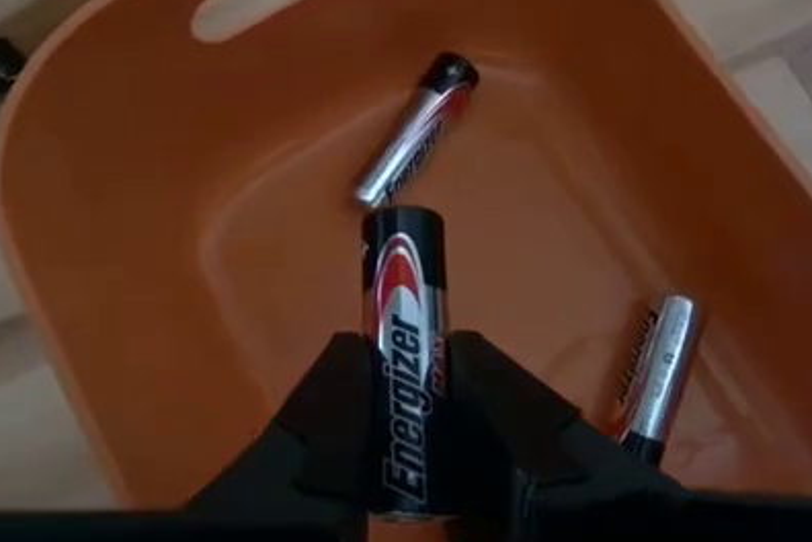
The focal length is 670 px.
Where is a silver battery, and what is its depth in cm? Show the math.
Position in the image: (669, 347)
Edge pixels: (642, 433), (683, 298)
Apparent size = √((683 - 642)² + (433 - 298)²) = 141 px
True size ≈ 3.5 cm
Distance from the camera = focal length × true size / apparent size = 670 × 3.5 / 141 = 16.6 cm
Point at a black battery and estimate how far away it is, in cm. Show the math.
Position in the image: (404, 263)
Edge pixels: (403, 207), (410, 517)
Apparent size = √((410 - 403)² + (517 - 207)²) = 310 px
True size ≈ 4.7 cm
Distance from the camera = focal length × true size / apparent size = 670 × 4.7 / 310 = 10.2 cm
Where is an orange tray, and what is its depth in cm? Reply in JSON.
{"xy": [614, 183], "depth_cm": 18.1}
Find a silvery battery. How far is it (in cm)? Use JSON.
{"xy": [450, 81], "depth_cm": 18.1}
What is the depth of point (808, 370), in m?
0.155
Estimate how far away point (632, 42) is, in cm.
15.3
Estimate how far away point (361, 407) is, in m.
0.079
